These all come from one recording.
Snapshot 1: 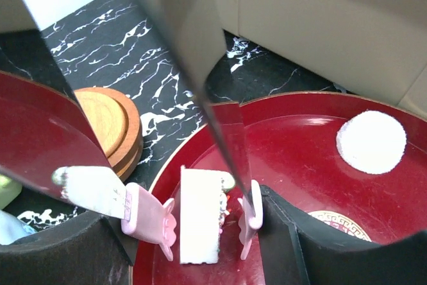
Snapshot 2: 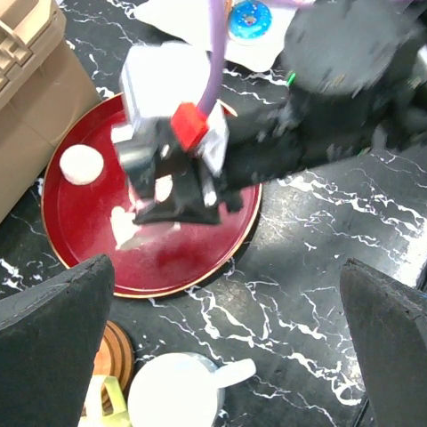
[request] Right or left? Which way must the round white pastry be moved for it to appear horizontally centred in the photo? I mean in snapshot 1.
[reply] left
